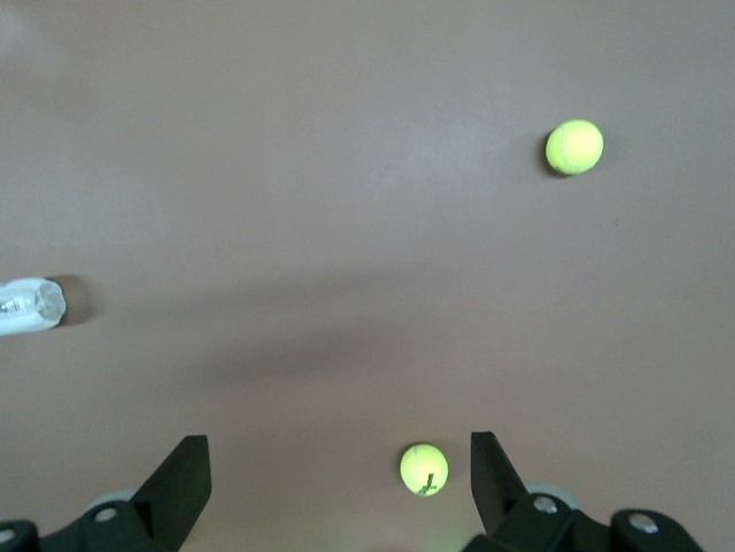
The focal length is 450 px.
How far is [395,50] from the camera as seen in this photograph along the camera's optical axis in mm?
583

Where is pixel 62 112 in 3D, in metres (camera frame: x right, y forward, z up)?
(-0.426, 0.609, 0.229)

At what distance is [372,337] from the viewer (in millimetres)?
649

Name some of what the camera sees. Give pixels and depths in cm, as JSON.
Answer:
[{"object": "can", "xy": [29, 304], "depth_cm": 59.0}]

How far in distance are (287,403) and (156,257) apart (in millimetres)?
288

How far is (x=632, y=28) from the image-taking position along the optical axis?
57.0 centimetres

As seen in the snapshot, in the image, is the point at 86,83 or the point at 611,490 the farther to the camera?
the point at 611,490

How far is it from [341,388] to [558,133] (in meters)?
0.458

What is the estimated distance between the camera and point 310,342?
65.4 cm

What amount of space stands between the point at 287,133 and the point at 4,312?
451 mm

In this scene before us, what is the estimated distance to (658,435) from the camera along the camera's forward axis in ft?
2.168

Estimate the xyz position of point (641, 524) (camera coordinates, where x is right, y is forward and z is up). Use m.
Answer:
(0.058, 0.095, -0.053)

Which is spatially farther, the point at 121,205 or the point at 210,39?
the point at 121,205

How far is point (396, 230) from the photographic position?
623 millimetres

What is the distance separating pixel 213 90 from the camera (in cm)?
59.8

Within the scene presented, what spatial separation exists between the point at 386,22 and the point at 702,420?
28.58 inches

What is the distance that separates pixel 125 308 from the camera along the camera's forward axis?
0.654 m
